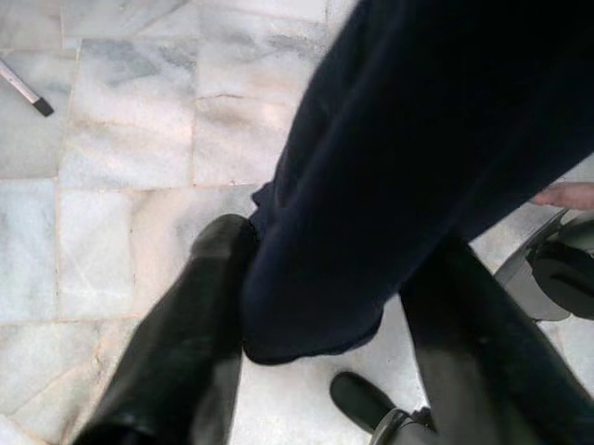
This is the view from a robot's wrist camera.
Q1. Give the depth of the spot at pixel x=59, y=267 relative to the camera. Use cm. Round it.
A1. 69 cm

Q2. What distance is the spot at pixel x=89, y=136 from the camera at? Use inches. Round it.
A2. 30 in

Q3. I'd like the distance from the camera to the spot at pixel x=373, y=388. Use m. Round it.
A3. 0.61 m

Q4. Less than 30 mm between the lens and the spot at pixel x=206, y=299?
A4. no

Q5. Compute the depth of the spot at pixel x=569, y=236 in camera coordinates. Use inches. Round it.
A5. 13 in

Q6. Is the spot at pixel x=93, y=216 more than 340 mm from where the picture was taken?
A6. yes

